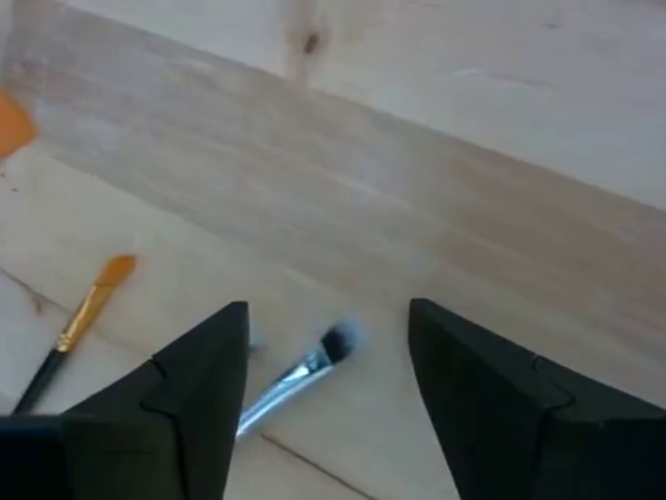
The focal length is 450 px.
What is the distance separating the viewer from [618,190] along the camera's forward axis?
9.9 cm

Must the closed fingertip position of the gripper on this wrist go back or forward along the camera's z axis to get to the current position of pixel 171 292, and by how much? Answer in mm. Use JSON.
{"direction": "forward", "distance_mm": 19}

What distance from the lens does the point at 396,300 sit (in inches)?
4.51

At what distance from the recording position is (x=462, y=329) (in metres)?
0.09

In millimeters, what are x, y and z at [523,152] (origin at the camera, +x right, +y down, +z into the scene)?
(41, -21, 102)

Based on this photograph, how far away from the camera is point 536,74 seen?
0.10m

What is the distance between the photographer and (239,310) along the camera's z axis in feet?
0.32

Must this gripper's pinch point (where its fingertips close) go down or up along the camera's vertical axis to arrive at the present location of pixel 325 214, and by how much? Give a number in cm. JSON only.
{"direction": "up", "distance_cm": 2.7}

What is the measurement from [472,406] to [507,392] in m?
0.01

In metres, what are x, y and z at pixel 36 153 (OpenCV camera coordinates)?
(-0.092, -0.030, 0.131)

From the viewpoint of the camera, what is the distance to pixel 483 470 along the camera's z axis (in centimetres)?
7.8

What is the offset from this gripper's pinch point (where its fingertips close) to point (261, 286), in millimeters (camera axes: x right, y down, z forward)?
(-21, -8, 12)

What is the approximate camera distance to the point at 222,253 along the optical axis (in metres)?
0.12

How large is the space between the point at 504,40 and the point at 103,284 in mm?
125

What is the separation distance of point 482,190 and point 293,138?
0.05 meters

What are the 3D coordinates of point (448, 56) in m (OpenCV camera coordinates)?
(0.025, -0.043, 0.101)

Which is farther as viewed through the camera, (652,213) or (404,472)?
(404,472)

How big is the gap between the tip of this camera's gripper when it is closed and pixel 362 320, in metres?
0.01

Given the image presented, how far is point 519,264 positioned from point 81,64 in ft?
0.42

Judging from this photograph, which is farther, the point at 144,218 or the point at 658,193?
the point at 144,218

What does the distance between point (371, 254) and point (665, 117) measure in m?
0.07

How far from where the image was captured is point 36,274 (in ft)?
0.46

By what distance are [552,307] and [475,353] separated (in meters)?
0.04

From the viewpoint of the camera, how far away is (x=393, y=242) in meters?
0.11
